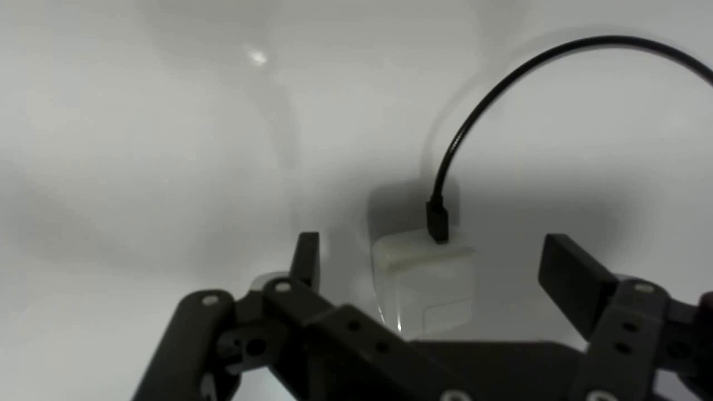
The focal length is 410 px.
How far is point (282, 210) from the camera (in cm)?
18.8
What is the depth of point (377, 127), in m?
0.181
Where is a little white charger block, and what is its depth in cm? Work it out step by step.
Position in the image: (424, 269)
Edges: (418, 230), (434, 332)
Size in pixels = sqrt((434 - 418)^2 + (332 - 230)^2) = 103 px
Real size ≈ 4.9 cm
Depth = focal length * real size / size in pixels = 410 * 4.9 / 103 = 19.5 cm
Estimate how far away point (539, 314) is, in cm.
24.6
